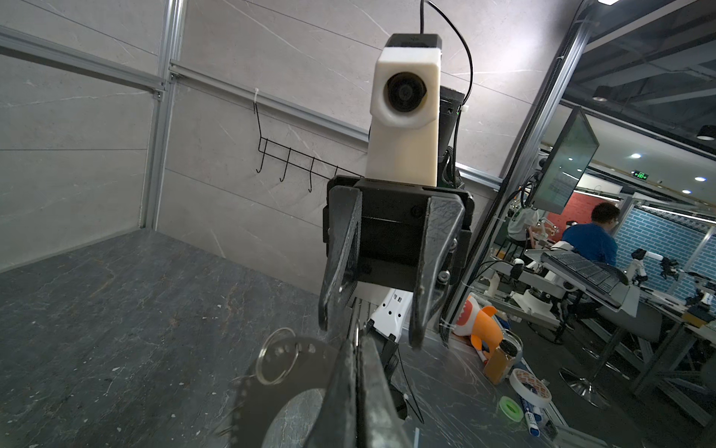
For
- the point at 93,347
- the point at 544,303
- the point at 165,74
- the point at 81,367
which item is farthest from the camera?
the point at 544,303

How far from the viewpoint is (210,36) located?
0.70 meters

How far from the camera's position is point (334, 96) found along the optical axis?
70.1 cm

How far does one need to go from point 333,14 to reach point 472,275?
78.3cm

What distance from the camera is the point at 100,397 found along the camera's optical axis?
1.276 feet

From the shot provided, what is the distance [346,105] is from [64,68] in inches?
24.11

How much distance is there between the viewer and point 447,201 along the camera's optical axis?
0.15 m

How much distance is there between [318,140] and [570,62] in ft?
2.15

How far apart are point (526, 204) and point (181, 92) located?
0.98 m

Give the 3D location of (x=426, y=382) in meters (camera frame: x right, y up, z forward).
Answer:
(0.164, -0.354, 0.621)

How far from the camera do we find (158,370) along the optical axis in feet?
1.47

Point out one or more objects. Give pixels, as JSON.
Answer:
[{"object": "small metal ring", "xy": [276, 361]}]

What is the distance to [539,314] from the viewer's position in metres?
1.12

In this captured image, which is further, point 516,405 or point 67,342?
point 516,405

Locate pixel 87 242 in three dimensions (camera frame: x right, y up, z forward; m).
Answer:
(-0.703, -0.045, 0.656)

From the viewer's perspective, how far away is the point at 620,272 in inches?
28.47

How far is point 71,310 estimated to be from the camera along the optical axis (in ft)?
1.60

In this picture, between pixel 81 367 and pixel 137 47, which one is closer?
pixel 81 367
